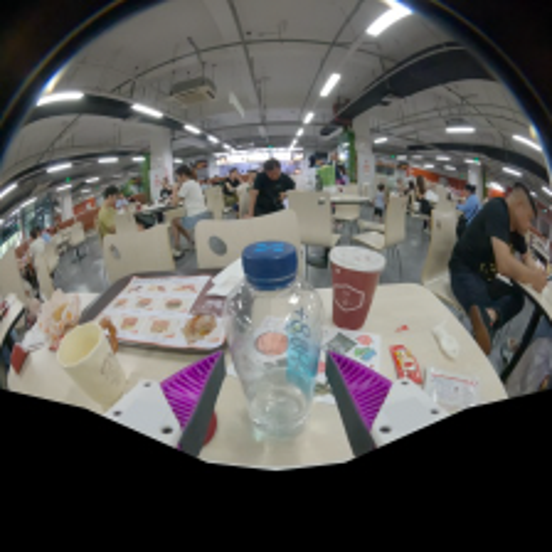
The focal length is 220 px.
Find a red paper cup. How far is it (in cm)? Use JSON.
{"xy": [356, 284], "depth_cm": 29.9}
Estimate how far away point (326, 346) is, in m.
0.317
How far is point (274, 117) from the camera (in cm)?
540.7
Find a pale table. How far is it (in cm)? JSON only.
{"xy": [395, 316], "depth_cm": 36.7}
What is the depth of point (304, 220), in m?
1.599
